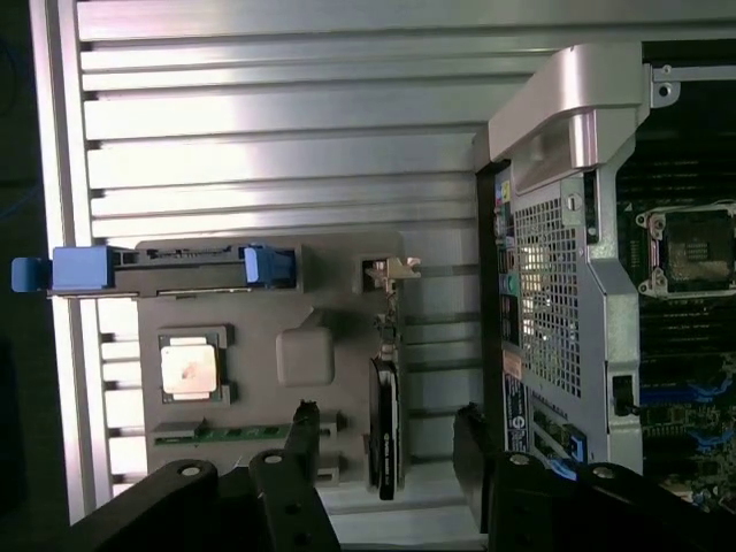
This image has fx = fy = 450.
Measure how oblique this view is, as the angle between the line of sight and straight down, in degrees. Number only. 2
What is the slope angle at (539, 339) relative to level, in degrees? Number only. 89
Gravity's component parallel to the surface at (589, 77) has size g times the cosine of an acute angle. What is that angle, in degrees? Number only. 80
